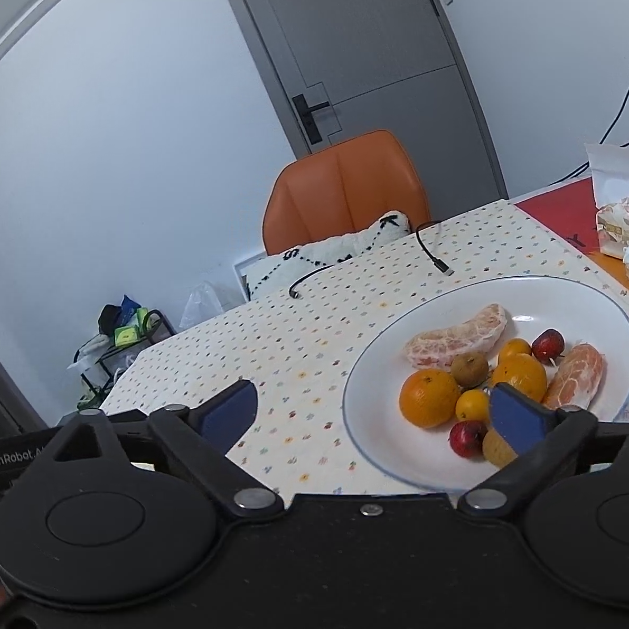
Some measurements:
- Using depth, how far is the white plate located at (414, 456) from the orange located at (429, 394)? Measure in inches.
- about 1.7 in
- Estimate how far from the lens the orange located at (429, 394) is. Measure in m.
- about 0.251 m
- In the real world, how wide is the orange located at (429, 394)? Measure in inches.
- about 1.5 in
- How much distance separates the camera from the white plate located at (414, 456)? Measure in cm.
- about 24.0 cm
